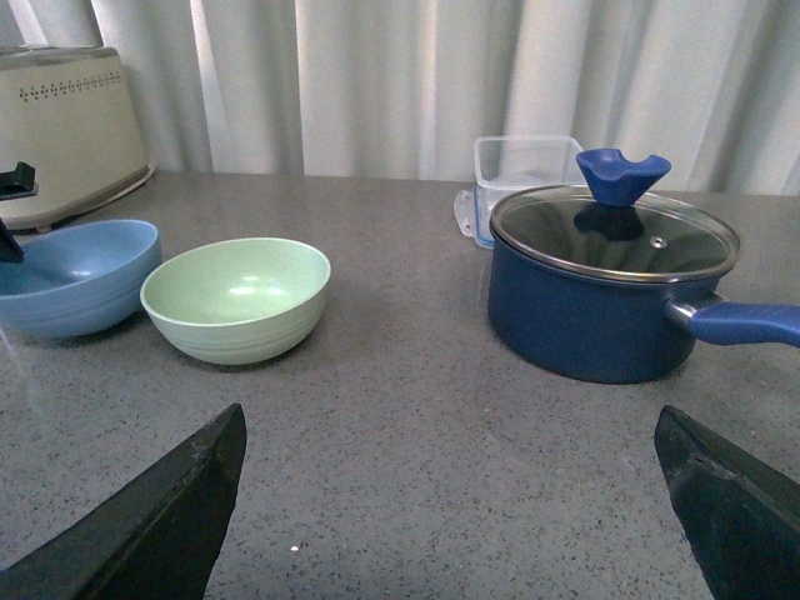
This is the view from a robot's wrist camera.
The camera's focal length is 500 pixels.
In reality, the green bowl is 12 cm wide.
Comparing how far the cream appliance and the green bowl are from the camera, the farther is the cream appliance.
The dark navy pot is at a depth of 31 cm.
